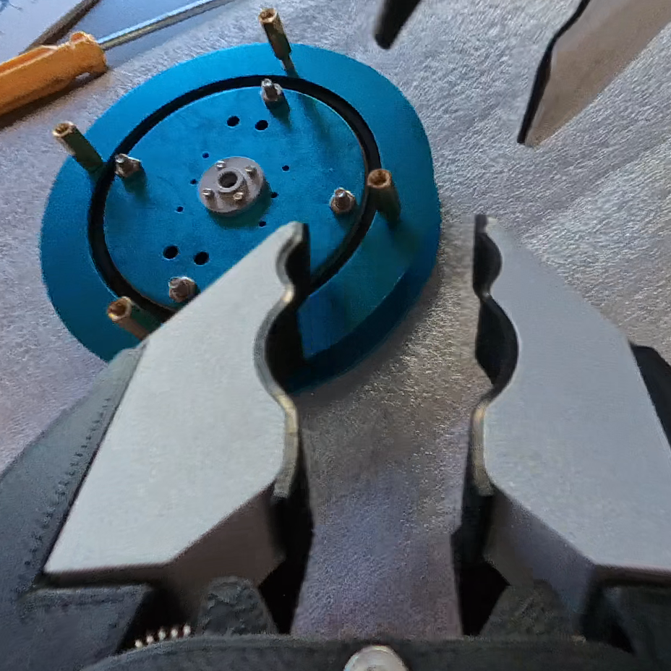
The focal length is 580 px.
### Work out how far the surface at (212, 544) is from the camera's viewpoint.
It's 2.8 inches away.

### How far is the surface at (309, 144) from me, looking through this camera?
It's about 6.9 inches away.

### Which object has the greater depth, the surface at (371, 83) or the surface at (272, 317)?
Probably the surface at (371, 83).

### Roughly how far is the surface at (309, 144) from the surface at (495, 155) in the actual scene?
Just about 2.5 inches.

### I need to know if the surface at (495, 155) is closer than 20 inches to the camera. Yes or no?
Yes.

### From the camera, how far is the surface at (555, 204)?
The surface at (555, 204) sits about 6.9 inches away.

